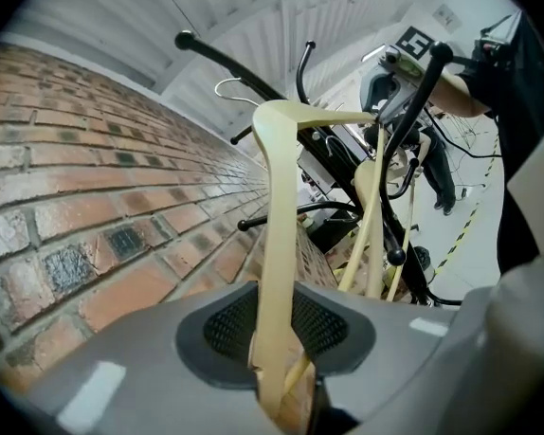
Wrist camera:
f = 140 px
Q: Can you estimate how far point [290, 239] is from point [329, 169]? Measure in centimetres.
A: That's roughly 17.2 centimeters.
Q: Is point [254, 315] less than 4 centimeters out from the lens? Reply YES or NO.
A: NO
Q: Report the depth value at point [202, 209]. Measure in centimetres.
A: The camera is 32.2 centimeters from point [202, 209].
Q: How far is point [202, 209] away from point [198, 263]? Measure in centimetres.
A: Close to 15.3 centimeters.
